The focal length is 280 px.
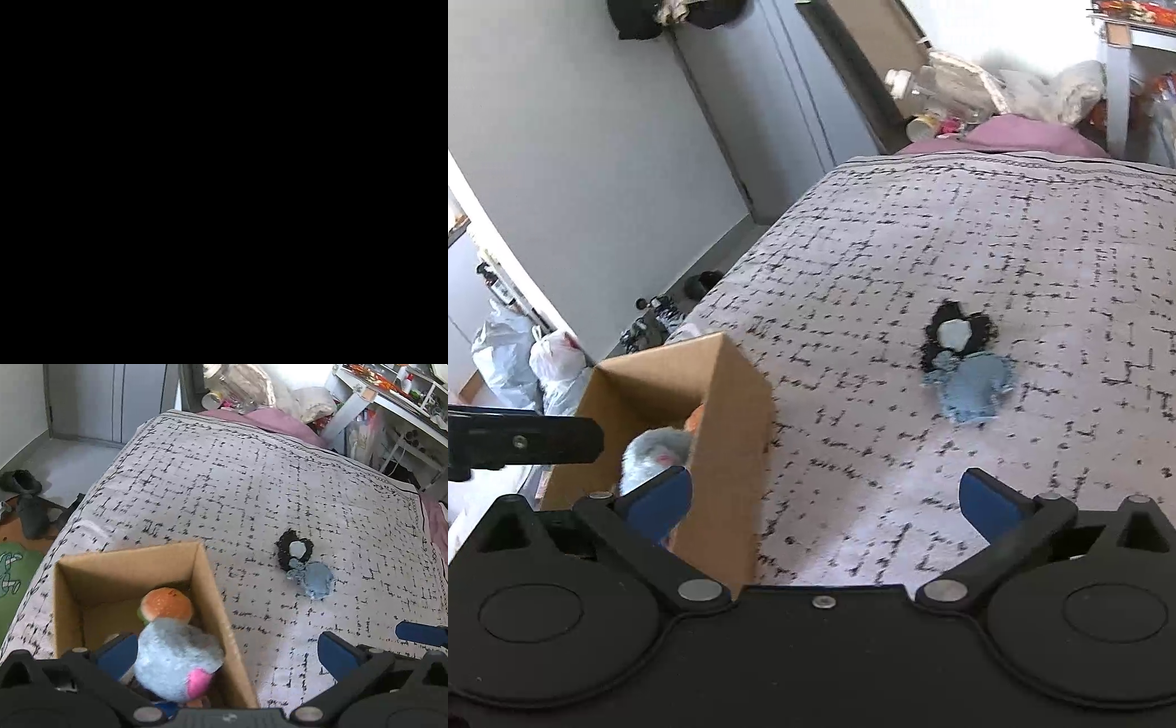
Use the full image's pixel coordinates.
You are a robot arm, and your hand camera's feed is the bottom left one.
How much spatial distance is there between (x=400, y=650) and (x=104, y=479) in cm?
57.6

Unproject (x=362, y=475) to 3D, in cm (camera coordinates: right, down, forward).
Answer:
(36.7, -19.5, 65.5)

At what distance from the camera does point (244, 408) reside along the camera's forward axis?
2.681 feet

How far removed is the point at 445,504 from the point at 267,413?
3.785 feet

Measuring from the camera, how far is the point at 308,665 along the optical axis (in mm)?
312

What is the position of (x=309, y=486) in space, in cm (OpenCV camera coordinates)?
(18.6, -13.1, 57.2)

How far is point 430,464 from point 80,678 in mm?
1330

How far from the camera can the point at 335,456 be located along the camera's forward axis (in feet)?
2.239

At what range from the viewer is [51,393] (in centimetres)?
114.5

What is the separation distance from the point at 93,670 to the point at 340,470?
2.295 ft

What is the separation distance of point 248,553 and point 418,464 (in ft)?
3.961

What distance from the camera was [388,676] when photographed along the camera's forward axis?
72mm

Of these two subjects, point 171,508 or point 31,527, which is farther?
point 31,527

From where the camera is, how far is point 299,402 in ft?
2.789

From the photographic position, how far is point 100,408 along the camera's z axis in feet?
3.983

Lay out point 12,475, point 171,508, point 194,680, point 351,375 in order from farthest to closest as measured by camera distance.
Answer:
point 12,475 → point 351,375 → point 171,508 → point 194,680

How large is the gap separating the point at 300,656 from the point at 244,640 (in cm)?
7.5

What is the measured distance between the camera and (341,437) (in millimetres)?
1059

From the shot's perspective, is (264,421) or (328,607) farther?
(264,421)

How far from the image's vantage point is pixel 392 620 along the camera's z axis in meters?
0.372

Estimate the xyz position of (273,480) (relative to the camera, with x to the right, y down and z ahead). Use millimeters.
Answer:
(102, -138, 560)

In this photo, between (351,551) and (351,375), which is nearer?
(351,551)

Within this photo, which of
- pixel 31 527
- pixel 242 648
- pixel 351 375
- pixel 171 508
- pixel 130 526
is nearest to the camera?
pixel 242 648
